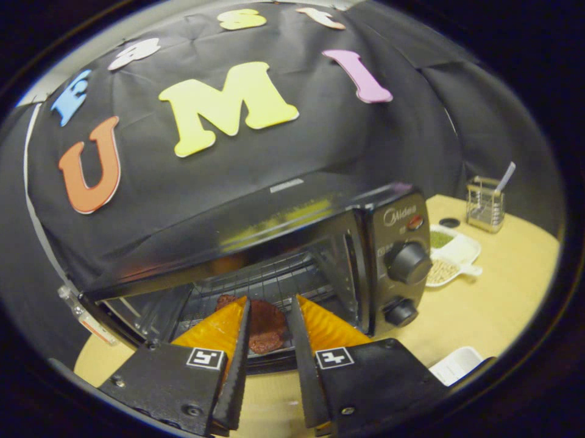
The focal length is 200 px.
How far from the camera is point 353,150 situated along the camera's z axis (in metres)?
0.51

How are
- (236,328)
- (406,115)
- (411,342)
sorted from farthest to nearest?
(406,115) > (411,342) > (236,328)

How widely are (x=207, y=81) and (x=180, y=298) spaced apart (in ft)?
2.10

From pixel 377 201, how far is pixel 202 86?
60.1 cm

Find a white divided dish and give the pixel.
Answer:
(456, 253)

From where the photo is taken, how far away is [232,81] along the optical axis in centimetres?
40.9

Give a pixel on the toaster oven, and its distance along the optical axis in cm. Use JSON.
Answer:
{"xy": [366, 255], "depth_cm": 12.4}

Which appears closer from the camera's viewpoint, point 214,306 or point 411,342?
point 411,342

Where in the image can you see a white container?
(456,362)

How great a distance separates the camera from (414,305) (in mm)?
143

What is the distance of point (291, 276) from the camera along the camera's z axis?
30.6 centimetres

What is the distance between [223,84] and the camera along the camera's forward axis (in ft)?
1.33

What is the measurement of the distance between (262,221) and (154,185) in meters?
0.44

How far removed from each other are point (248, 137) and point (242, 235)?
0.41 meters

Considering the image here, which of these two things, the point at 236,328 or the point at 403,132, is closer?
the point at 236,328

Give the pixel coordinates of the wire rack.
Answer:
(268, 279)

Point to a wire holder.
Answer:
[484,204]

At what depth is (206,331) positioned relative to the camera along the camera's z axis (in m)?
0.08

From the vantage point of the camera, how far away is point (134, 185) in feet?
1.29

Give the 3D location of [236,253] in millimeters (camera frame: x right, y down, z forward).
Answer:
(-31, 22, 104)

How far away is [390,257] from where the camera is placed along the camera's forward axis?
0.12m

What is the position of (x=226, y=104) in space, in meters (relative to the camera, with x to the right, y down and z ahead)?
(-0.168, -0.359, 0.419)
